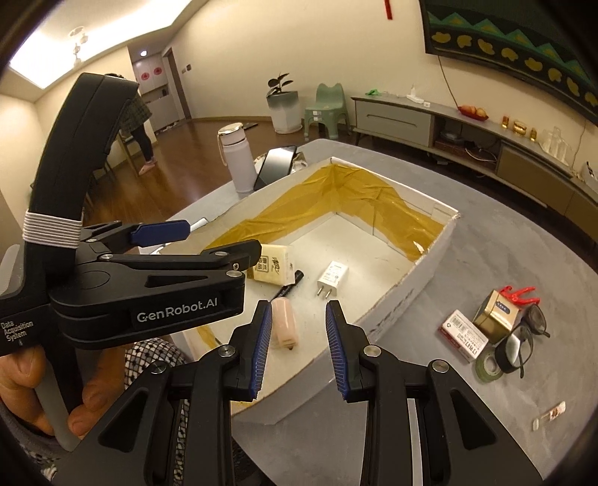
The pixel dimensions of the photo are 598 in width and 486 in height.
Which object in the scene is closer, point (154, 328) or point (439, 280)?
point (154, 328)

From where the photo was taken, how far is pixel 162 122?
401.9 cm

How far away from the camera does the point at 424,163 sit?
1440 millimetres

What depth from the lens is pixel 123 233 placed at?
0.434 feet

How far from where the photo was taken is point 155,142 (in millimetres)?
3580

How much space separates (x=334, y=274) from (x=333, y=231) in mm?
113

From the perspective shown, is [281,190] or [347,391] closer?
[347,391]

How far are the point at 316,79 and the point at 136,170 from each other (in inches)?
107.24

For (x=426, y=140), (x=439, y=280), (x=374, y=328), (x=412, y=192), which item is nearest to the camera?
(x=374, y=328)

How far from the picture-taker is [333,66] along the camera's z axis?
1612 mm

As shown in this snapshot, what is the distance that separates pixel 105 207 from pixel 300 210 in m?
2.936

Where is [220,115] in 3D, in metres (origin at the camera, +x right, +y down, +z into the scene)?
(-1.358, -2.356, 3.502)

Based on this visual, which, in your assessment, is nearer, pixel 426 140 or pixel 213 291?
pixel 213 291

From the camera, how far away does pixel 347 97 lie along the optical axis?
174.6 centimetres

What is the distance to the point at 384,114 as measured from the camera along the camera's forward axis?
1.346m

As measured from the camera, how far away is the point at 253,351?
0.080m

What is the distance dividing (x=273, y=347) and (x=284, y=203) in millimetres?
210

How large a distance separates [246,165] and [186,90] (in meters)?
5.160

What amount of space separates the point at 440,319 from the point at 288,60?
2.649 metres

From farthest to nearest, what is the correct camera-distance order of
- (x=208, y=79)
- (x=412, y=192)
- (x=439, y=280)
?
(x=208, y=79), (x=439, y=280), (x=412, y=192)

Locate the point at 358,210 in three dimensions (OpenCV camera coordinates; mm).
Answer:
(104, -60, 373)

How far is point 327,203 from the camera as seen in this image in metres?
0.405

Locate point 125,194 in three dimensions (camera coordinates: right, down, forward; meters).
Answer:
(-2.060, -0.635, 2.172)
